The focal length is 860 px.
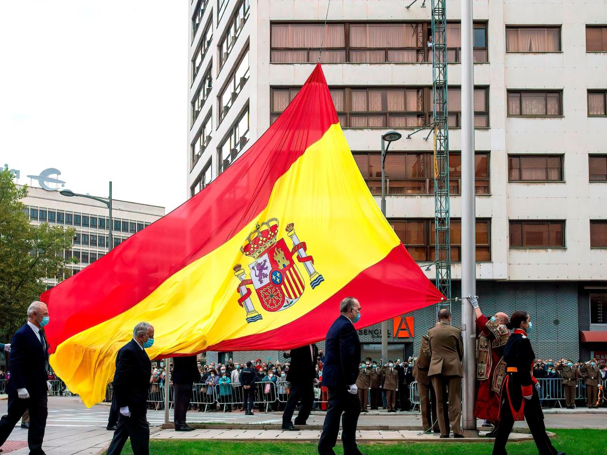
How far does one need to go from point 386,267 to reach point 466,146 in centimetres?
277

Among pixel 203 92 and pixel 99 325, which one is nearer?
pixel 99 325

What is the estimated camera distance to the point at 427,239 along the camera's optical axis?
37.9 meters

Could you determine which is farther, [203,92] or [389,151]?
[203,92]

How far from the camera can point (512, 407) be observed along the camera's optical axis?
9.85 m

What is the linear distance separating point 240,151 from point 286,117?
1160 inches

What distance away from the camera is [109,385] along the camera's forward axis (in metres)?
33.4

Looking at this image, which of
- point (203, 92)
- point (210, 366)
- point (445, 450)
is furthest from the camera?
point (203, 92)

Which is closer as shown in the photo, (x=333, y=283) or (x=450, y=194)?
(x=333, y=283)

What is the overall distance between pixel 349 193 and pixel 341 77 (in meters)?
27.4

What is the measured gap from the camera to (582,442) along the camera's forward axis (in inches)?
471

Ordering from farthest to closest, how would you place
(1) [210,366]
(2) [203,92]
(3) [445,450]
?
(2) [203,92] > (1) [210,366] > (3) [445,450]

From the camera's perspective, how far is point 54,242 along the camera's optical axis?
57.8 m

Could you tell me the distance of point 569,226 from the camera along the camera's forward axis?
3827 centimetres

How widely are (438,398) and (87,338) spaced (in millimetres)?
4975

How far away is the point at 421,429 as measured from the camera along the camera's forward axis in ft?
47.0

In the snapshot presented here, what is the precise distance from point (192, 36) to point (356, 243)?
49545 millimetres

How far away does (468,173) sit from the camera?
12984 mm

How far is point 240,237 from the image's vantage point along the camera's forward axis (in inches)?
469

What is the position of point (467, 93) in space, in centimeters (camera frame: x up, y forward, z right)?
(205, 1322, 249)

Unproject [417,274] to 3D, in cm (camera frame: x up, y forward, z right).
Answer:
(-62, 1133, 149)

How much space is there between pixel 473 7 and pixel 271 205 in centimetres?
3010

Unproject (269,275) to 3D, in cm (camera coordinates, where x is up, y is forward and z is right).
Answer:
(-65, 1154, -46)
